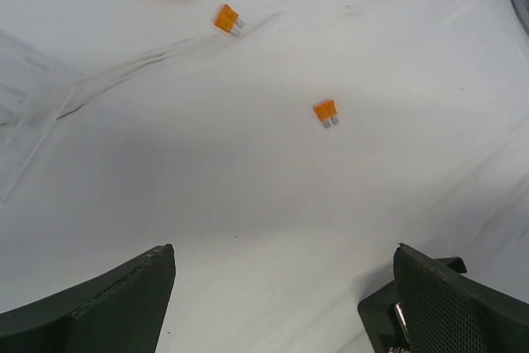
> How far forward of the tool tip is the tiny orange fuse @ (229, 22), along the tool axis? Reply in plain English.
The approach depth from the fingertips to the tiny orange fuse @ (229, 22) is about 0.20 m.
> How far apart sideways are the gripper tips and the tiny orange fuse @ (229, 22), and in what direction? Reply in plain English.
The off-center distance of the tiny orange fuse @ (229, 22) from the gripper centerline is 0.03 m left.
